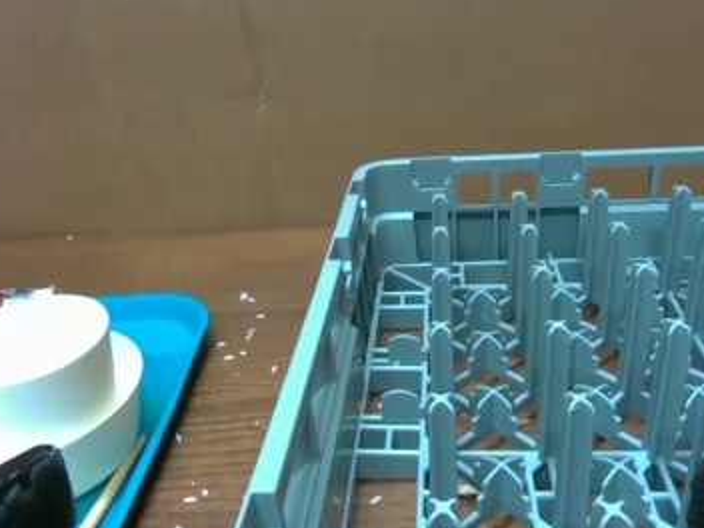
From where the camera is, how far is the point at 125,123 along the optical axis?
62.2 centimetres

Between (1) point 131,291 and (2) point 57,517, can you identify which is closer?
(2) point 57,517

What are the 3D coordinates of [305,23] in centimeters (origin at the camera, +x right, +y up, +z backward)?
(-4.0, 21.1, -56.2)

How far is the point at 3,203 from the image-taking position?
67.8cm

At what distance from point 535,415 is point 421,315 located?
0.384ft

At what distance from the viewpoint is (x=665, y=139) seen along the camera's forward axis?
1.914 feet

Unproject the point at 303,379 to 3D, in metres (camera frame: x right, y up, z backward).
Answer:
(-0.016, -0.038, -0.216)

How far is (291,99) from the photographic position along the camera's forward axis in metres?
0.59

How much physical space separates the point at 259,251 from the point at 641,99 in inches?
14.73

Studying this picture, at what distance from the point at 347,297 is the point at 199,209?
1.246 ft

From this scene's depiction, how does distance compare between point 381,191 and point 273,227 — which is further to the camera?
point 273,227

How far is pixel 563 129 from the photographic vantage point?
1.926 feet

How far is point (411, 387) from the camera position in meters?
0.40

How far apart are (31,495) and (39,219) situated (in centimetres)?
66.3

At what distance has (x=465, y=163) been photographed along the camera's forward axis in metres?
0.47

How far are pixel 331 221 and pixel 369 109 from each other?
0.12 metres

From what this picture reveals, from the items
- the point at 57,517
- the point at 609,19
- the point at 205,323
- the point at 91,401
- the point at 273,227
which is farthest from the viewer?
the point at 273,227

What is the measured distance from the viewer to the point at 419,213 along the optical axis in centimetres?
49.7

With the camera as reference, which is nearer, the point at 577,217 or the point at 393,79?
the point at 577,217

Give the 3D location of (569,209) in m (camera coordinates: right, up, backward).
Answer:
(0.164, 0.042, -0.480)

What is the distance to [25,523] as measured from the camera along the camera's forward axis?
0.282 feet

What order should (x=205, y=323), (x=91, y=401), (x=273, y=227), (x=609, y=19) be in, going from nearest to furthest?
(x=91, y=401) < (x=205, y=323) < (x=609, y=19) < (x=273, y=227)

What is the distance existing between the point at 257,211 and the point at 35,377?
35.8cm
